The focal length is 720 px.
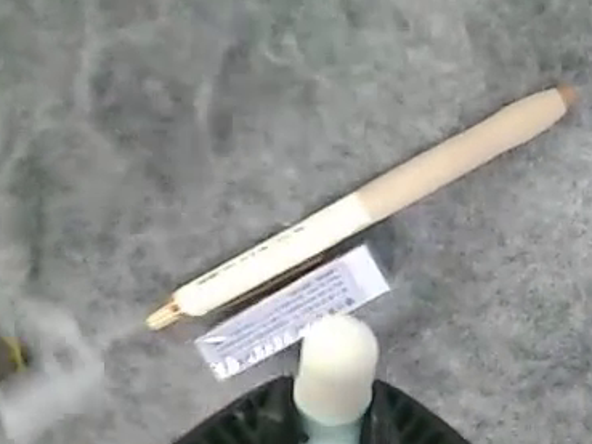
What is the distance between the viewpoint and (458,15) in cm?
20.6

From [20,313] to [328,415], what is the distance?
0.517ft

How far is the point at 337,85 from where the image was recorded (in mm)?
216

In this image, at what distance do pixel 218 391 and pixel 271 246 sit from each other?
0.06 m

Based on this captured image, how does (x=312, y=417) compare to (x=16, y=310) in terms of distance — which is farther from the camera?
(x=16, y=310)

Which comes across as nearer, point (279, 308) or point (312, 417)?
point (312, 417)

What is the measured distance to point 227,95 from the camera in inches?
8.74

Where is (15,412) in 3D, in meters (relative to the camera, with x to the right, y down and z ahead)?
(-0.096, 0.066, 0.256)

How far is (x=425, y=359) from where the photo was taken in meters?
0.23

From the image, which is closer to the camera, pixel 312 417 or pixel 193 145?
pixel 312 417

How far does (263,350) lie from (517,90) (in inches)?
4.40

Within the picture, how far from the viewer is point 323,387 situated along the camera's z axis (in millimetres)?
121

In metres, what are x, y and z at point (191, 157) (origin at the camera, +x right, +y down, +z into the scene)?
(-0.031, -0.019, 0.228)

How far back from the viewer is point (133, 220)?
0.771 ft

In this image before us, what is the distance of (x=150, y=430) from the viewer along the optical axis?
0.25 metres

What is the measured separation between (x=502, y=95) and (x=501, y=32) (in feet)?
0.06

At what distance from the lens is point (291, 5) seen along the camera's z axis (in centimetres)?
21.4
